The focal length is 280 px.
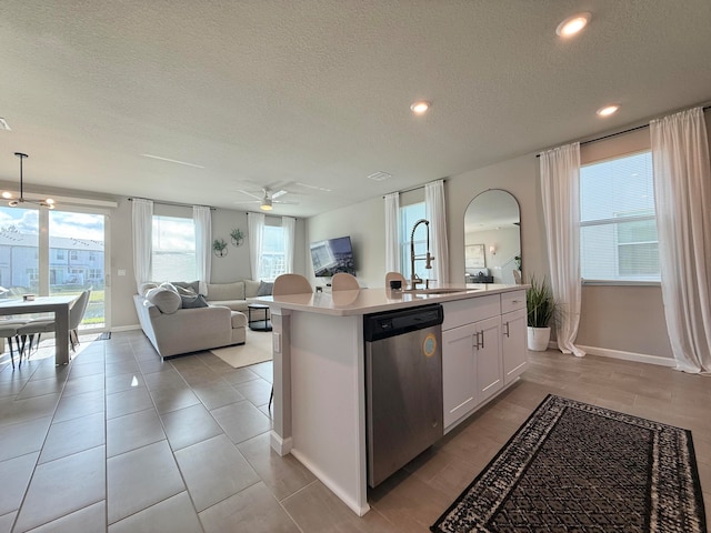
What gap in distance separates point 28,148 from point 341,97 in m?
3.88

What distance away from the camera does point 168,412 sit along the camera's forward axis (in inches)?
85.0

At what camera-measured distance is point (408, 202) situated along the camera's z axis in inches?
214

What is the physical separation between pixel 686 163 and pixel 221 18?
13.8 feet

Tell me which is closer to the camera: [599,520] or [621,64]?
[599,520]

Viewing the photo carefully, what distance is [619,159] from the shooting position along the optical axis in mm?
3244

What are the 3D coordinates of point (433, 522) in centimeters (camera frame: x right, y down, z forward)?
(33, 107, 117)

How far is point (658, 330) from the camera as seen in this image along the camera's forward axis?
3000mm

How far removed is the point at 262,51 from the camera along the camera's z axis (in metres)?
1.93

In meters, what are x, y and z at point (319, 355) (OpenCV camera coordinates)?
(-0.18, 0.46, 1.44)

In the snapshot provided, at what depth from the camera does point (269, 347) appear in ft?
13.0

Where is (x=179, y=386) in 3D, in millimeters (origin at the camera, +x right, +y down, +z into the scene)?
(-1662, 1138, 2650)

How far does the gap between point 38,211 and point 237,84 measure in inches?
206

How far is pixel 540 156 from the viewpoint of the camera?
3.67 m

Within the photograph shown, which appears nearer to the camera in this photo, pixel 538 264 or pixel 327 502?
pixel 327 502

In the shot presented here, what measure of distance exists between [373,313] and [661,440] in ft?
6.49

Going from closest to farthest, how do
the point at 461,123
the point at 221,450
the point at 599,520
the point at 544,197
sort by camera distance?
the point at 599,520 < the point at 221,450 < the point at 461,123 < the point at 544,197

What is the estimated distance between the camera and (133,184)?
4.81m

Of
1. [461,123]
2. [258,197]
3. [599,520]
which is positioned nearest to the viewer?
[599,520]

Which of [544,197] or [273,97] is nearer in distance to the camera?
[273,97]

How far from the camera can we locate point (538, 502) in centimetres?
126

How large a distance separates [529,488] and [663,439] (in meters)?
1.09

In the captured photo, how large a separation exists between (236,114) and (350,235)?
13.6 feet
